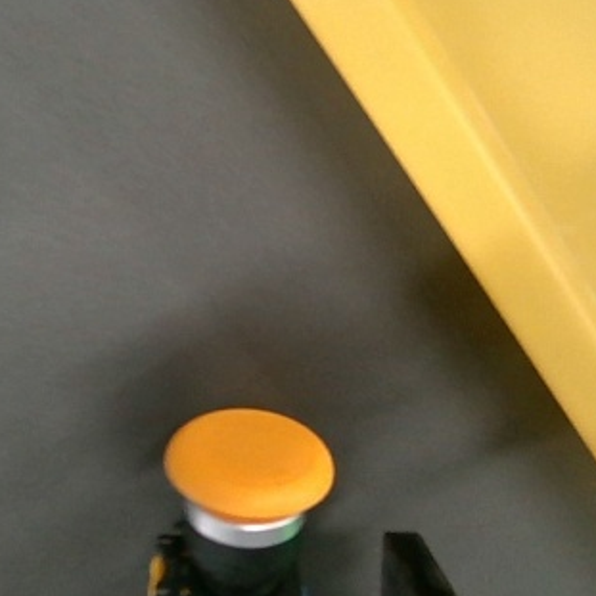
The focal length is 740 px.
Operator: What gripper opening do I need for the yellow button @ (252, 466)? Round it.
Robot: about 4 cm
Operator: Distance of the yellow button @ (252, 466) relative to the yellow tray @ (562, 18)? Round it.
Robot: about 12 cm
